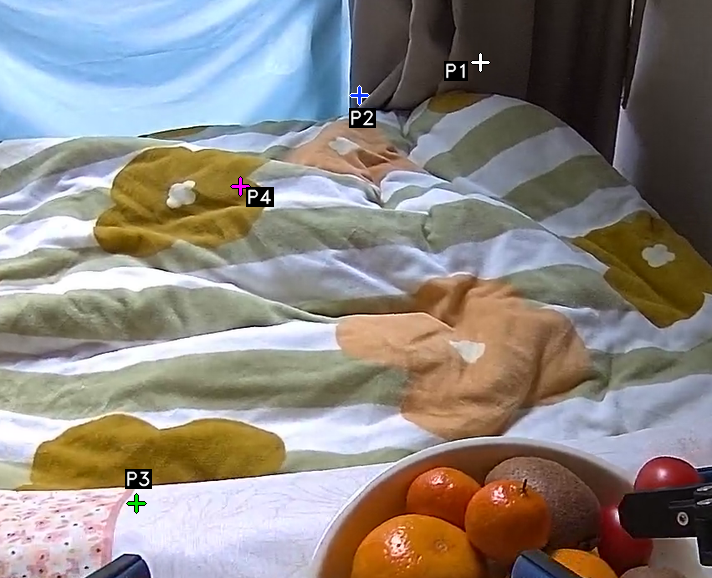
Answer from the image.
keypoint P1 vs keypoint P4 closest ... Keypoint P4.
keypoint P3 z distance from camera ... 32.2 cm.
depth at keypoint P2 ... 130.1 cm.
